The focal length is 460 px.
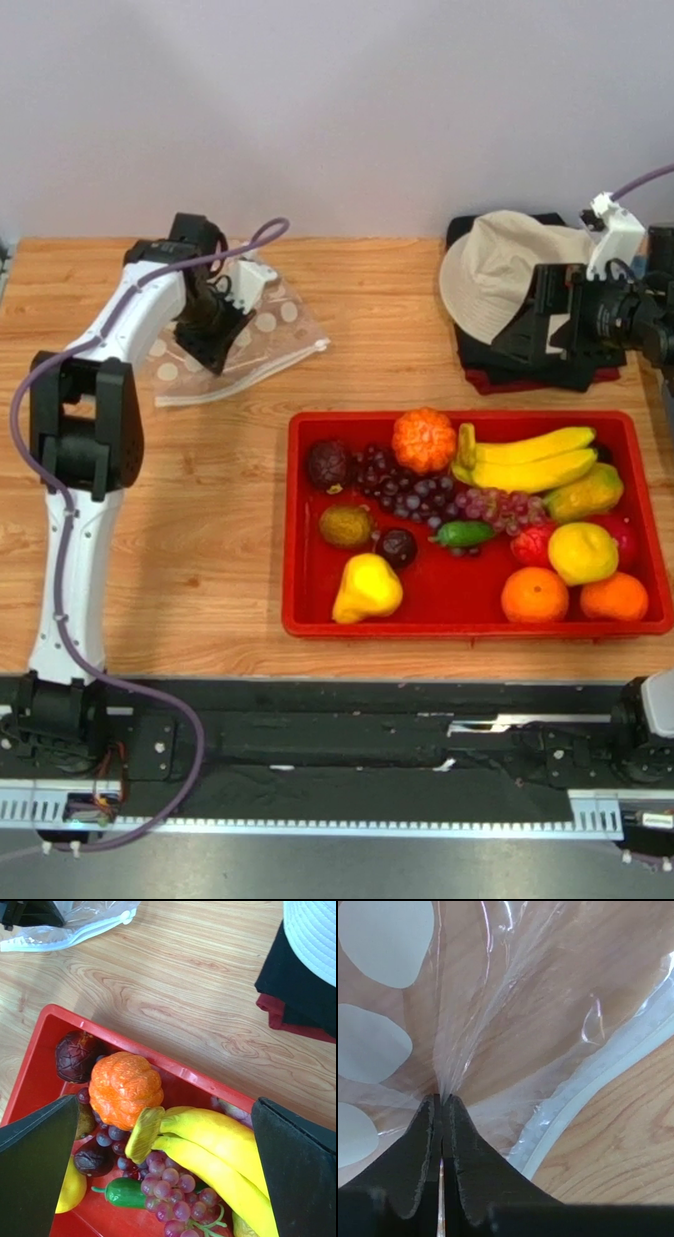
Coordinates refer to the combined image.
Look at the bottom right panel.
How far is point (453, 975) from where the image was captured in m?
0.127

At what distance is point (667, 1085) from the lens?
0.516 ft

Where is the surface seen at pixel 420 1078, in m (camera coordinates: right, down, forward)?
(-0.027, 0.003, 0.142)

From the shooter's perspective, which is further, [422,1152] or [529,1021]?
[529,1021]

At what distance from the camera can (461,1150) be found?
0.099m

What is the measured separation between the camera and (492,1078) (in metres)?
0.147

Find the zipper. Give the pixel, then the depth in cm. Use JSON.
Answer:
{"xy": [667, 1002], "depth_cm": 14.1}

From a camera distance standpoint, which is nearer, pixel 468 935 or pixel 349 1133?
pixel 468 935

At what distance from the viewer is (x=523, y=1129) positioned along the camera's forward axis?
0.521 feet

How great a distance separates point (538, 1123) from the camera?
159 mm

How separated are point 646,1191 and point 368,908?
0.141 m

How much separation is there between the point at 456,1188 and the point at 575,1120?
0.087 metres

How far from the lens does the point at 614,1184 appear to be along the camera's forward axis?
7.05 inches

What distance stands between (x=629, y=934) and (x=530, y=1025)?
3.7 cm

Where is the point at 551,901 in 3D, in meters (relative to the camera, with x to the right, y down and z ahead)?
(0.012, -0.044, 0.121)

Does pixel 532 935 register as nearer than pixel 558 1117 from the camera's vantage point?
Yes

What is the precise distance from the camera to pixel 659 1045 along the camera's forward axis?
14.9 cm

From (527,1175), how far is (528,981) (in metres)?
0.074
